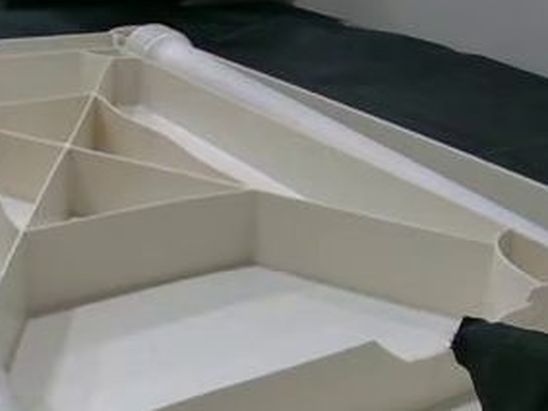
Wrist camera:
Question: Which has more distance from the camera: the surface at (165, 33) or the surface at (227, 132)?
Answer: The surface at (165, 33).

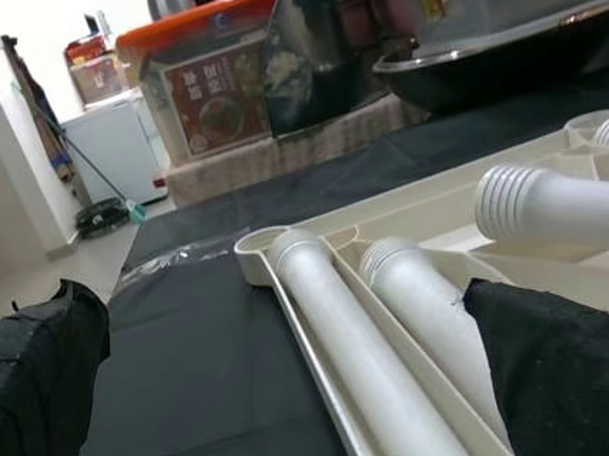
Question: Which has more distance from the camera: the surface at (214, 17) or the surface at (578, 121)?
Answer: The surface at (214, 17).

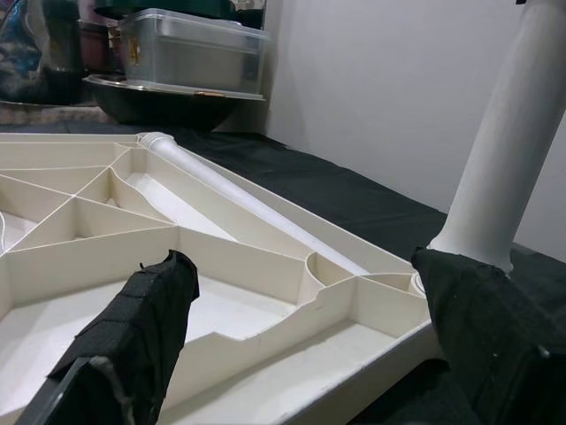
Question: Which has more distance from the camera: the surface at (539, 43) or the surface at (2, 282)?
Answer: The surface at (2, 282).

